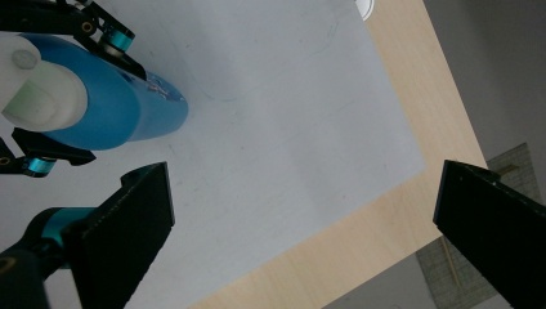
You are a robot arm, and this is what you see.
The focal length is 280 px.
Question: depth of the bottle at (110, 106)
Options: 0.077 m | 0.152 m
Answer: 0.152 m

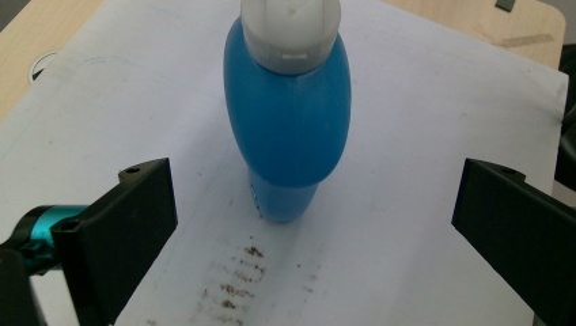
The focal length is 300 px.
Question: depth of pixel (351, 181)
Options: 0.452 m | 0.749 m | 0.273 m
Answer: 0.273 m

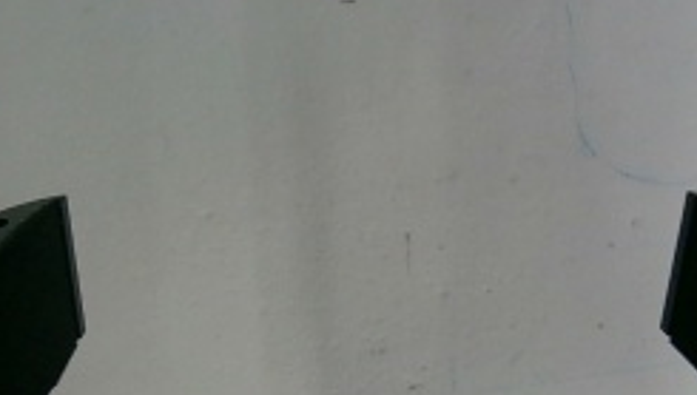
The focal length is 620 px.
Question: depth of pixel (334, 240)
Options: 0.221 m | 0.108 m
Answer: 0.221 m

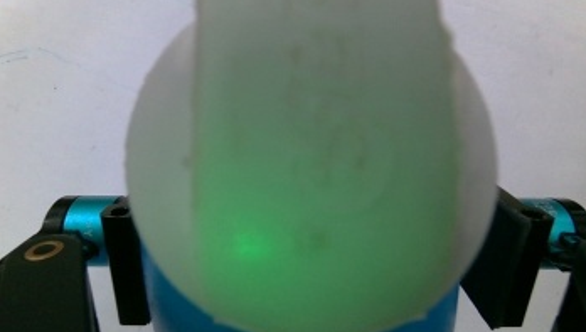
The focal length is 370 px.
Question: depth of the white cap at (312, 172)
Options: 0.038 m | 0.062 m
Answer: 0.062 m

